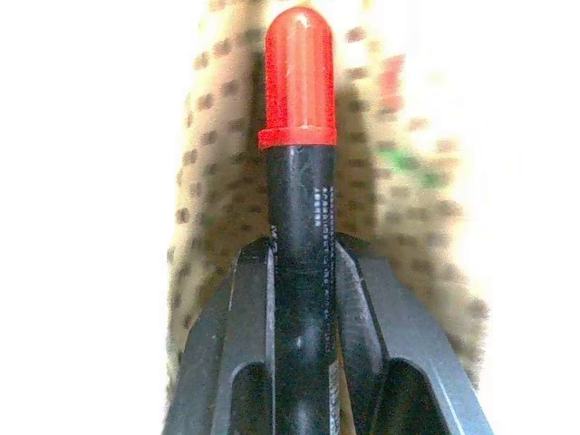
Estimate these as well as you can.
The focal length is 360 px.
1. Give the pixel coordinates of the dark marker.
(303, 227)
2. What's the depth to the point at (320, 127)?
Approx. 8.2 centimeters.
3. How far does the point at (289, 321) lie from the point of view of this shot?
Approx. 8.6 centimeters.
